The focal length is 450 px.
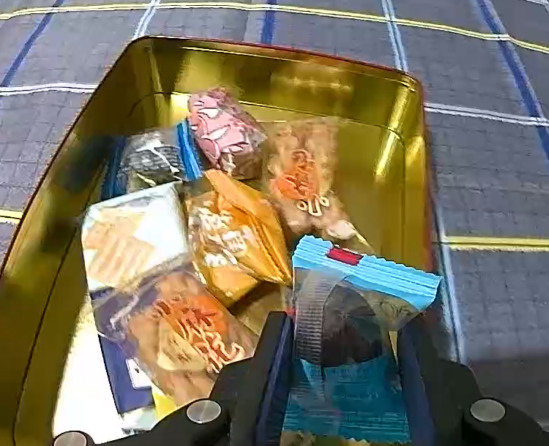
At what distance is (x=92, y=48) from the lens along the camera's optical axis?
12.58 inches

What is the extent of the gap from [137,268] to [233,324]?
0.214 feet

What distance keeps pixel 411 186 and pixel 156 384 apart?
0.152m

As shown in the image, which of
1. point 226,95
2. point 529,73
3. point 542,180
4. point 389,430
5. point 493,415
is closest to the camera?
point 493,415

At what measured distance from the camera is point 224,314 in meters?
0.166

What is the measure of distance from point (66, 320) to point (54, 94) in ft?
0.563

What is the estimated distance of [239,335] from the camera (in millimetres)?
162

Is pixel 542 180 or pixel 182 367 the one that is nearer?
pixel 182 367

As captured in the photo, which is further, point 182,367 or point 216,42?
point 216,42

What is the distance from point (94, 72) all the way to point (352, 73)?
19.1 centimetres

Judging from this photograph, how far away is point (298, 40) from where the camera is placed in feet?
1.074

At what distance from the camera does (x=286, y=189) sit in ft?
0.754

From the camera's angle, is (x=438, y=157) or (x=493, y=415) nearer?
(x=493, y=415)

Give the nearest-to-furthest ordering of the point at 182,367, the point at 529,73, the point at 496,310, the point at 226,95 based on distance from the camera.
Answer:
the point at 182,367 → the point at 496,310 → the point at 226,95 → the point at 529,73

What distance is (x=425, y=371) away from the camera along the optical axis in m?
0.084

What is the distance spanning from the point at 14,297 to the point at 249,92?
0.593 feet

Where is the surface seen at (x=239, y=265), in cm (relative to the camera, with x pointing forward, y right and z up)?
(19.6, -1.5, -1.9)

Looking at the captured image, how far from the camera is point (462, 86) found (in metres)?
0.309

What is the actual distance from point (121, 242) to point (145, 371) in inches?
2.81

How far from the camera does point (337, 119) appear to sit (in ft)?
0.825

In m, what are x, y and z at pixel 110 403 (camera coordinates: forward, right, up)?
(0.188, -0.078, -0.083)

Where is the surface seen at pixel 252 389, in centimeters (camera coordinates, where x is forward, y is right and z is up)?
(8.3, -0.5, -3.2)

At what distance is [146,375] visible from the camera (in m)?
0.166
